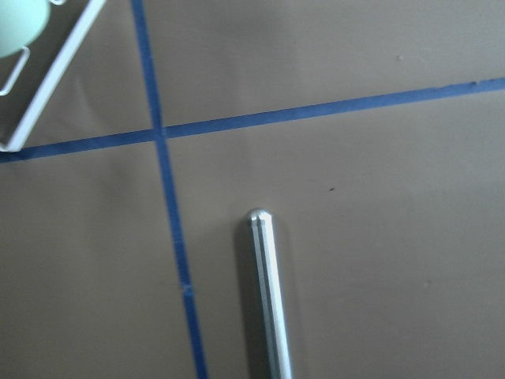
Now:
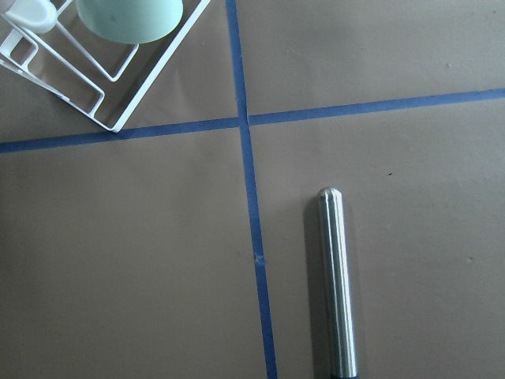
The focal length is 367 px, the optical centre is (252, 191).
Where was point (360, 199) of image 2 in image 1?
[297, 219]
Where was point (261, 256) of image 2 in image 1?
[189, 285]
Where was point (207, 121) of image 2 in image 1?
[117, 136]
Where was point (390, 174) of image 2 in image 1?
[332, 189]
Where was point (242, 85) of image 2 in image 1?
[156, 92]
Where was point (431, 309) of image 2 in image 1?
[380, 337]
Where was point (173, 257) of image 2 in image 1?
[90, 290]
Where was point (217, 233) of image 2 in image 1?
[136, 262]
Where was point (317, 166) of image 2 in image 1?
[247, 183]
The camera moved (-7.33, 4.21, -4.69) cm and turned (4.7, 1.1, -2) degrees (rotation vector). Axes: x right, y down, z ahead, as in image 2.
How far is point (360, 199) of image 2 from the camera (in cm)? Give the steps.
Match in image 1: (297, 219)
Lens distortion: small
Without the rotation = (297, 219) rotated by (-4.7, -1.1, 2) degrees = (289, 251)
Parallax in x = 289 - 360 = -71 px
Pixels from centre = 289 - 252 = 37 px
Depth = (focal length * move right - pixels from centre * move ahead) / parallax = (367 * (-7.33) - 37 * (-4.69)) / (-71) = (-2690.11 - (-173.53)) / (-71) = -2516.58 / (-71) = 35.4 cm
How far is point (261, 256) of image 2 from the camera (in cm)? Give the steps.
Match in image 1: (189, 285)
Lens distortion: small
Without the rotation = (189, 285) rotated by (-4.7, -1.1, 2) degrees = (176, 316)
Parallax in x = 176 - 261 = -85 px
Pixels from centre = 176 - 252 = -76 px
Depth = (focal length * move right - pixels from centre * move ahead) / parallax = (367 * (-7.33) - (-76) * (-4.69)) / (-85) = (-2690.11 - 356.44) / (-85) = -3046.55 / (-85) = 35.8 cm
